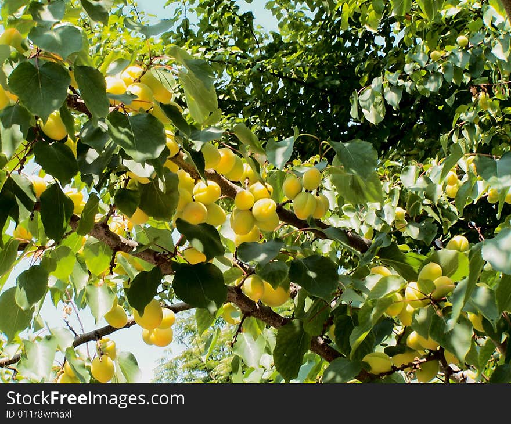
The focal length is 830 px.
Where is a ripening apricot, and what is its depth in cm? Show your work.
Position in the image: (156, 87)
Endpoints: (144, 74), (169, 101)
Size in pixels = √((169 - 144)² + (101 - 74)²) = 37 px
True size ≈ 4.3 cm
Distance from the camera = focal length × true size / size in pixels = 830 × 4.3 / 37 = 96.5 cm
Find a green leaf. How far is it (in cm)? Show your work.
Position in the image: (290, 349)
Endpoints: (285, 381), (295, 319)
Size in pixels = √((295 - 285)² + (381 - 319)²) = 63 px
True size ≈ 7.9 cm
Distance from the camera = focal length × true size / size in pixels = 830 × 7.9 / 63 = 104.1 cm
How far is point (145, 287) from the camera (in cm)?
94.9
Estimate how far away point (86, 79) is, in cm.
84.2
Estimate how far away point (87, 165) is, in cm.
93.7
